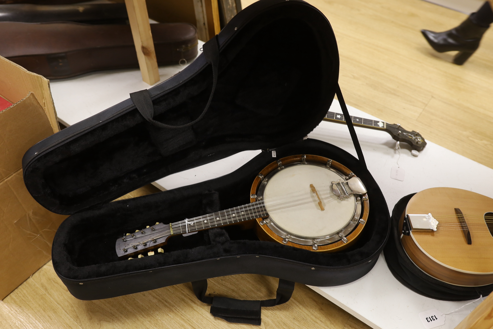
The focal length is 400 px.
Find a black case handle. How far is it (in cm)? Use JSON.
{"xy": [242, 305], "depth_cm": 91.6}
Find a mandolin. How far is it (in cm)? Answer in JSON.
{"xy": [279, 209], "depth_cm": 89.7}
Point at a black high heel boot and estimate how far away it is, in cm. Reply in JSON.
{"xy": [457, 40], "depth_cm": 154.8}
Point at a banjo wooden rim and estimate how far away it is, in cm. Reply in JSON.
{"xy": [321, 248], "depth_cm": 84.8}
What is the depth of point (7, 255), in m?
0.908
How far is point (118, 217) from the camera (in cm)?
91.5
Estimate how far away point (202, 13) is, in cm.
141.5
